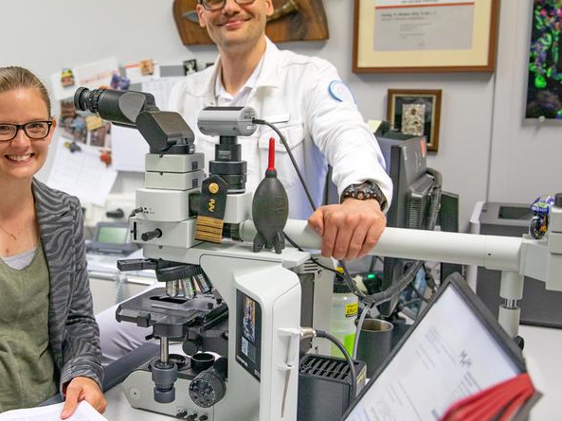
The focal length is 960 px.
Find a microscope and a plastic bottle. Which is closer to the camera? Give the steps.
Microscope: pixel (213, 281), depth: about 171.2 cm
Plastic bottle: pixel (343, 316), depth: about 189.6 cm
Depths: 171.2 < 189.6
Closer: microscope
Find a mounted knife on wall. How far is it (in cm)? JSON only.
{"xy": [280, 25], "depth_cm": 280.5}
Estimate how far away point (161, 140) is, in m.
1.70
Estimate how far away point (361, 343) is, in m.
1.95
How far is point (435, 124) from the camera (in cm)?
263.2
